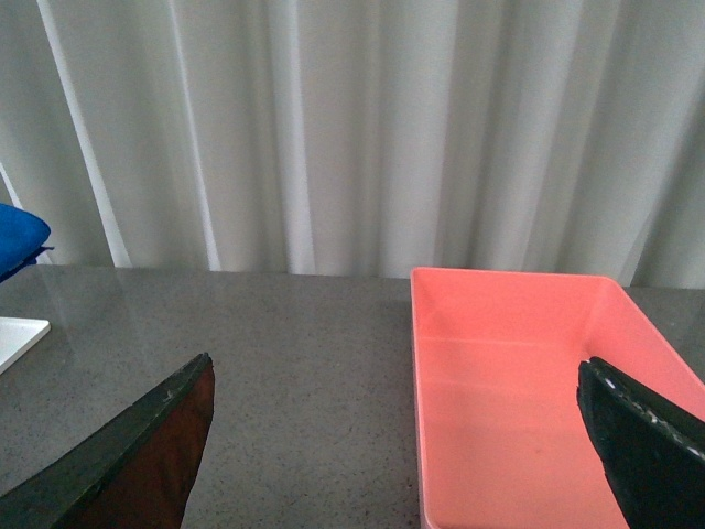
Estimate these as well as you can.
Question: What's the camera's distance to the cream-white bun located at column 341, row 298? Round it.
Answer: There isn't a cream-white bun in this view.

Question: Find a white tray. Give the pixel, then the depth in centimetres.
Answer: column 18, row 336, 58 cm

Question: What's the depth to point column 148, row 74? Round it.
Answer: I'd estimate 63 cm.

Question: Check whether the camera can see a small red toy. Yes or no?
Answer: No.

